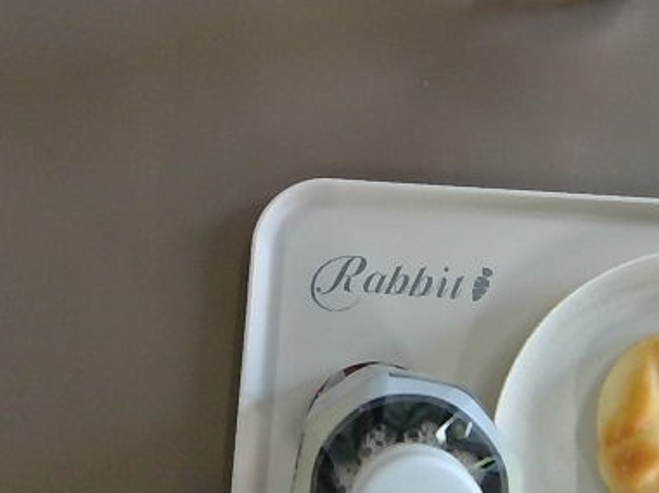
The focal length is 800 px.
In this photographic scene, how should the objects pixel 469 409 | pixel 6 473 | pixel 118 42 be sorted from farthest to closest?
1. pixel 118 42
2. pixel 6 473
3. pixel 469 409

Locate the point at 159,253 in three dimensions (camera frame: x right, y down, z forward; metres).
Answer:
(-0.085, 0.003, 0.397)

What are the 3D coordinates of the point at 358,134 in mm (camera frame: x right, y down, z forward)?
(15, -57, 404)

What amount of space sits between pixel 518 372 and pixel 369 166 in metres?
0.122

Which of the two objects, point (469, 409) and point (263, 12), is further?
point (263, 12)

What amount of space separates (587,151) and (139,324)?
0.238 m

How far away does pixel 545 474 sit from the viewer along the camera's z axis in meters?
0.375

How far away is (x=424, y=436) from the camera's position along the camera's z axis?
7.99 inches

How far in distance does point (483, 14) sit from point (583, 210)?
0.112 metres

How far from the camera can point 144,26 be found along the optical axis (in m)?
0.413

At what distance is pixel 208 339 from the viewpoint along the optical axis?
39.1 centimetres

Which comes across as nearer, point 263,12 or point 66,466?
point 66,466

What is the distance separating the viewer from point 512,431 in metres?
0.370

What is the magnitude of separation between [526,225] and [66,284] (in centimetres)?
22.9

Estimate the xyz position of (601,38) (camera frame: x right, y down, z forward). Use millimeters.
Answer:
(138, -106, 408)

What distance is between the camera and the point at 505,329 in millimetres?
388

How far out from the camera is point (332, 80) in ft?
1.338

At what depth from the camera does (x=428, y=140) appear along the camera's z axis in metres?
0.402

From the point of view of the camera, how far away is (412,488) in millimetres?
178

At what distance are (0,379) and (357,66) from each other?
0.236 metres

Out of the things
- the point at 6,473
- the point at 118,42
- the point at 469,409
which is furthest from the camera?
the point at 118,42

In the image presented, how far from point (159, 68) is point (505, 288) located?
20.8 centimetres
